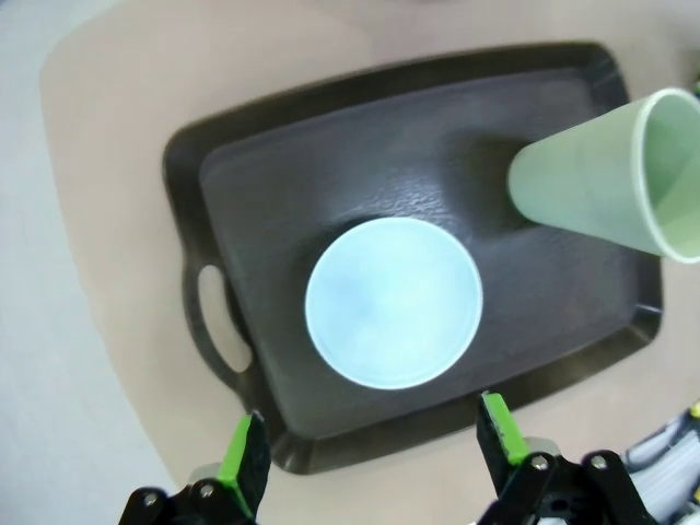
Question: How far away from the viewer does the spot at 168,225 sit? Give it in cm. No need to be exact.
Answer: 27

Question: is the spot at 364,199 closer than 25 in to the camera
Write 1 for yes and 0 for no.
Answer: 1

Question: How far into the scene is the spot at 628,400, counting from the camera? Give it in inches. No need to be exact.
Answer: 16

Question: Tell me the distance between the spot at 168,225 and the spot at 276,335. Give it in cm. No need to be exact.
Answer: 12

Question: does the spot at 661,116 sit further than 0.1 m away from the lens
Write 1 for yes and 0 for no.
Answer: 1

